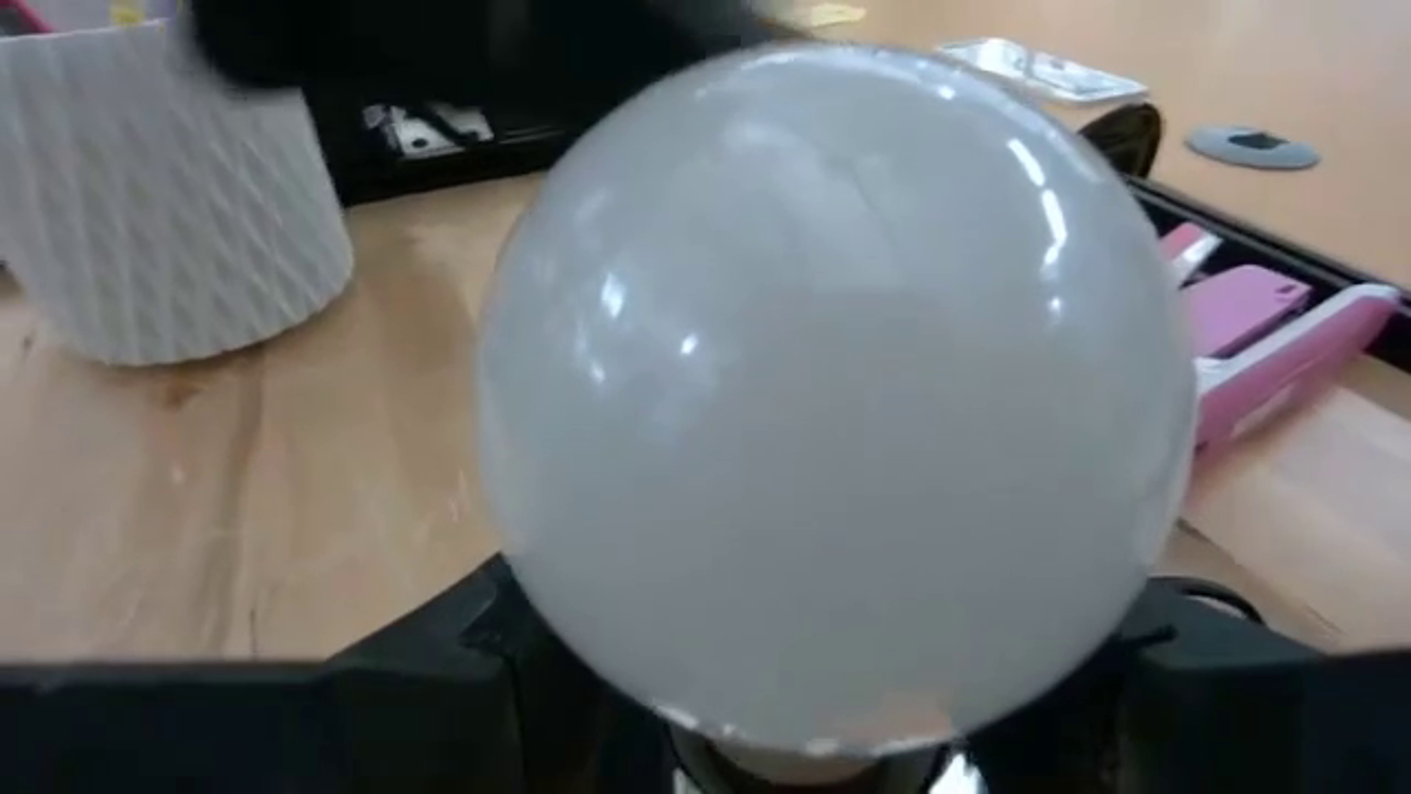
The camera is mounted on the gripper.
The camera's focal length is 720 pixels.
Input: Please say whether the lightbulb is narrow enough for gripper fingers that open to 0.11 m.
(1) Yes
(2) No
Output: (1) Yes
Input: how far and which way, in camera directions (left/right, up/down, forward/back), is the pink stapler at pixel (1275, 342) from the lightbulb at pixel (834, 514)?
(1) left by 0.174 m, down by 0.025 m, forward by 0.175 m
(2) right by 0.174 m, down by 0.025 m, forward by 0.175 m
(3) left by 0.174 m, up by 0.025 m, forward by 0.175 m
(4) right by 0.174 m, up by 0.025 m, forward by 0.175 m
Output: (4) right by 0.174 m, up by 0.025 m, forward by 0.175 m
